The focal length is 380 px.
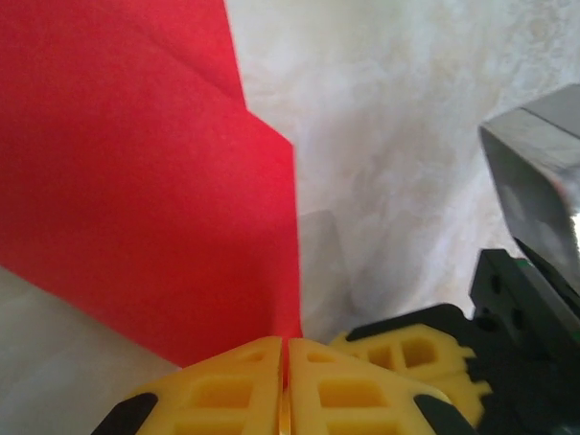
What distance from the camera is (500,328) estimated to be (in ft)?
0.35

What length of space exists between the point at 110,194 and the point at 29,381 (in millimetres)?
38

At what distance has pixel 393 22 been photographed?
0.13 m

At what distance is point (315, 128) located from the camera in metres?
0.11

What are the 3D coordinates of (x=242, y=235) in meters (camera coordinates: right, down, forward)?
(-0.012, 0.004, 0.094)

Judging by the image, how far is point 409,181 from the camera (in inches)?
6.52

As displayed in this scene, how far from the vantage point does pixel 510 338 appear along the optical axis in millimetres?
102

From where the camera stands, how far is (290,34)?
0.10 metres

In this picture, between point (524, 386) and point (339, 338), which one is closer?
point (524, 386)

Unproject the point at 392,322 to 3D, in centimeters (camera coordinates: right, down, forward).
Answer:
(3.2, 3.3, 11.9)

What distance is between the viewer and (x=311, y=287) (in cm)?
12.7

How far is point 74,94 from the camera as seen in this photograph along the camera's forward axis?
63mm

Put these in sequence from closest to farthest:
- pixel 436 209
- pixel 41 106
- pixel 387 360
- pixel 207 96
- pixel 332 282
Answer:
1. pixel 41 106
2. pixel 207 96
3. pixel 387 360
4. pixel 332 282
5. pixel 436 209

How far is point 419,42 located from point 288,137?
8.2cm

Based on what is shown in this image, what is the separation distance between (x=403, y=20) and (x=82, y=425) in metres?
0.16

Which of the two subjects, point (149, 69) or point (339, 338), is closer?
point (149, 69)

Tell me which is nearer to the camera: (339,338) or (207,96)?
(207,96)

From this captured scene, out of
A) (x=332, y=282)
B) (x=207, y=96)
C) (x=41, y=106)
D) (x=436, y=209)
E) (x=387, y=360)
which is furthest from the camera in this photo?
(x=436, y=209)

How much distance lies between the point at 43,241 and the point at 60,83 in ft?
0.09

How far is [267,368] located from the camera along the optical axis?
73 mm

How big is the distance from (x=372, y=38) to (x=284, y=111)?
0.160 feet

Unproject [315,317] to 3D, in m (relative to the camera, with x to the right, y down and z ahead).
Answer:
(0.009, 0.035, 0.132)
